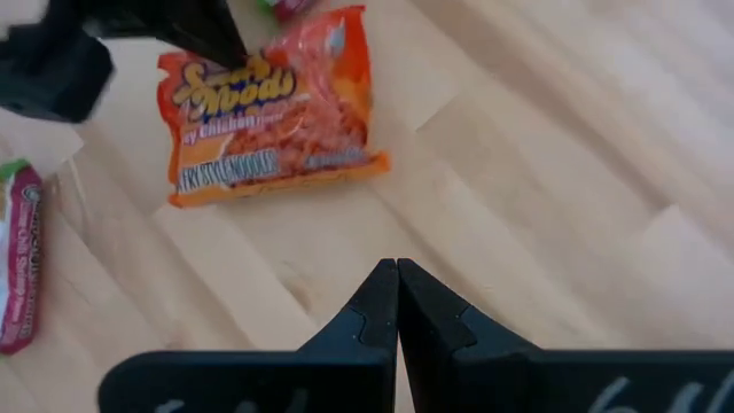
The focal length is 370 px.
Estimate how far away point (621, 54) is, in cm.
25.7
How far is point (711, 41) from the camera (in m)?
0.25
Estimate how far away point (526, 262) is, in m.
0.25
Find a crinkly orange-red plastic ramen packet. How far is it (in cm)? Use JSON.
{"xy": [268, 119], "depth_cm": 22.8}
